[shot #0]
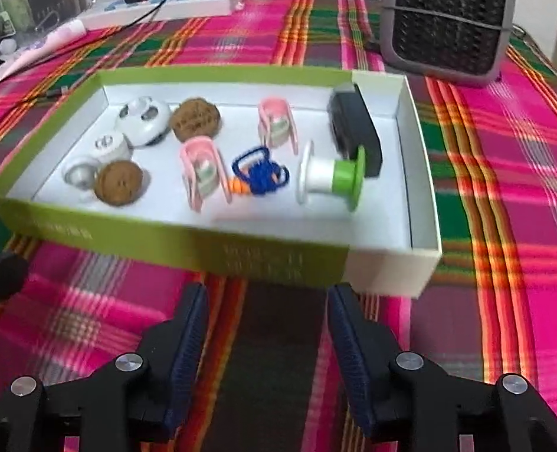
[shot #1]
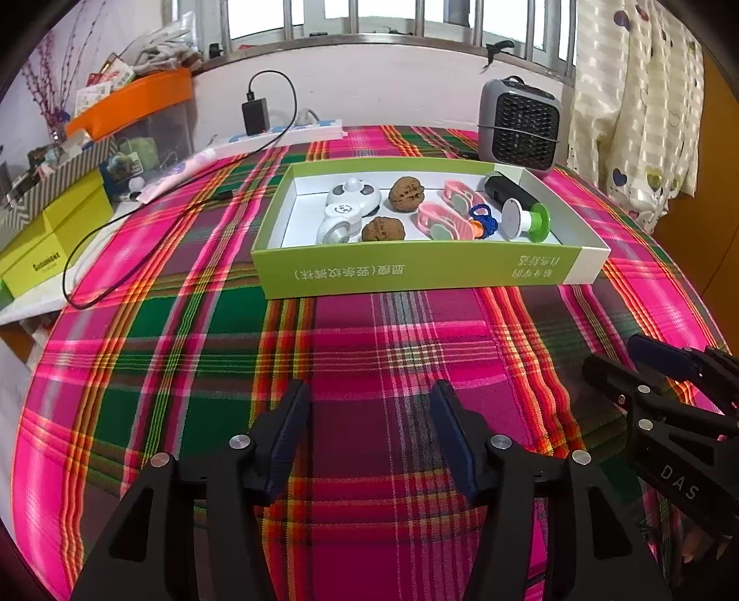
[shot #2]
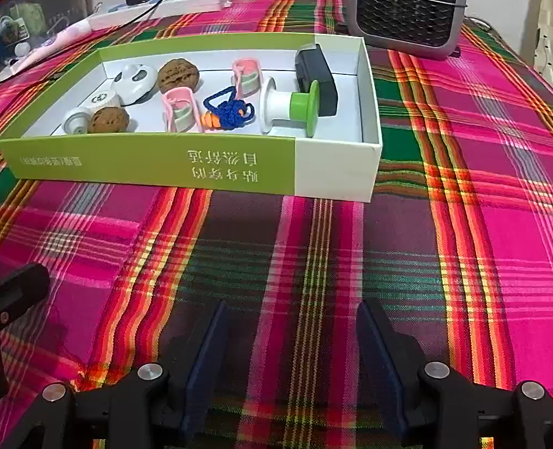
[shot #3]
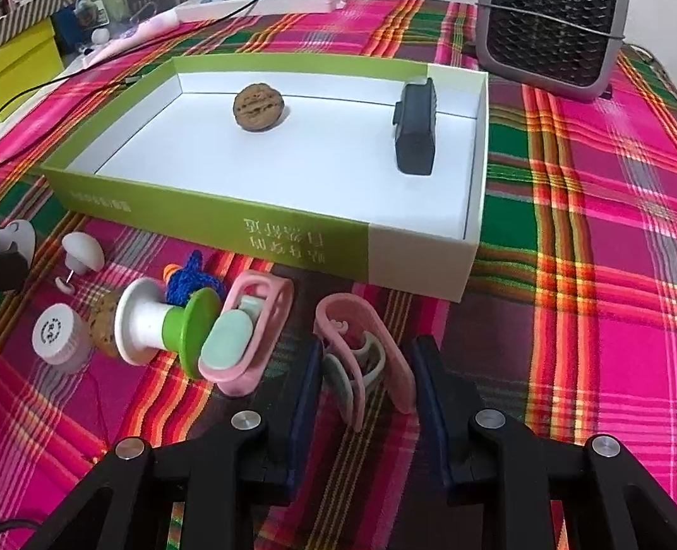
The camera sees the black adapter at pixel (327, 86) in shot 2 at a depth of 192 millimetres.
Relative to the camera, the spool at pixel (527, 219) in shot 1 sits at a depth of 186 millimetres.
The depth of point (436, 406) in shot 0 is 65 millimetres.
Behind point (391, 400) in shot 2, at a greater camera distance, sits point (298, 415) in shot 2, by 30 millimetres.
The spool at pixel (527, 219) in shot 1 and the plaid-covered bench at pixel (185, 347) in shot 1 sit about 252 millimetres from each other.
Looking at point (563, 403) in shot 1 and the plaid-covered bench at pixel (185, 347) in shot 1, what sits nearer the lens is point (563, 403) in shot 1.
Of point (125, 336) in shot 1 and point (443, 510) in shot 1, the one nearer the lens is point (443, 510) in shot 1.
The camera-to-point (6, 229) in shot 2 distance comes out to 162 millimetres.
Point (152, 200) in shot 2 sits 169 millimetres from the camera.
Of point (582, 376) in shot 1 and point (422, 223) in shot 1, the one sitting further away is point (422, 223) in shot 1.
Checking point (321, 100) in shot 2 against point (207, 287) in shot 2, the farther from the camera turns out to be point (321, 100) in shot 2.
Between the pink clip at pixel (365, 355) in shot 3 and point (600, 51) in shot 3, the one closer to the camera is the pink clip at pixel (365, 355) in shot 3.
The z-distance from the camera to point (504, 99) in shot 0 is 273 millimetres.
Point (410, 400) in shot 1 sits 123 millimetres from the camera.
